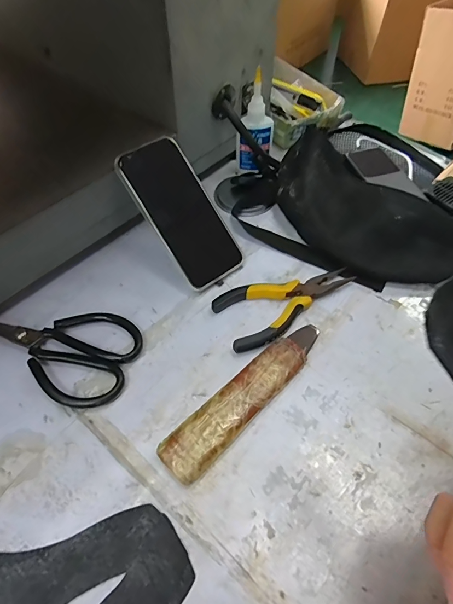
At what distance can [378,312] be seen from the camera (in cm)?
41.8

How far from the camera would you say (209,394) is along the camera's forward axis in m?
0.359

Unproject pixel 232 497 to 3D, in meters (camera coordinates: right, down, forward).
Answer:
(0.005, 0.157, 0.309)

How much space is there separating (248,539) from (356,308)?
0.250 metres

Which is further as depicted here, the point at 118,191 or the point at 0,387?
the point at 118,191

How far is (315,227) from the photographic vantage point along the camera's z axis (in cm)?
44.7

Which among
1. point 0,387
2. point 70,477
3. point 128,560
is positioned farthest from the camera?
point 0,387

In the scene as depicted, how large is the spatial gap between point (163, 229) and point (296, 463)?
0.867ft

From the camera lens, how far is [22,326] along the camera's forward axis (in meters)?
0.390

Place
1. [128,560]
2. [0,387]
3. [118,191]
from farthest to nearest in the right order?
1. [118,191]
2. [0,387]
3. [128,560]

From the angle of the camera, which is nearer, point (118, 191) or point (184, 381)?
point (184, 381)

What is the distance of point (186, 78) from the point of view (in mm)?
420

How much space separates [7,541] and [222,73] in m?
0.509

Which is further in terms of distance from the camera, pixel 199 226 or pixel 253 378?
pixel 199 226

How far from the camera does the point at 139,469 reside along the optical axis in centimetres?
32.1

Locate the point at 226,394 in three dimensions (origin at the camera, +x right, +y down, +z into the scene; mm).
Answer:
(0, 82, 343)

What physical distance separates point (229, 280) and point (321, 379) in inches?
5.92

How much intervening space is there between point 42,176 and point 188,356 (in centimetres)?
25.4

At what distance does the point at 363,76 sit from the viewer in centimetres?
249.2

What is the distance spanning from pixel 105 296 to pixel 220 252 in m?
0.135

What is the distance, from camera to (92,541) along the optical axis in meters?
0.287

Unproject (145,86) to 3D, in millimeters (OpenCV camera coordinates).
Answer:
(-90, -240, 440)

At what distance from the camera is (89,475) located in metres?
0.319
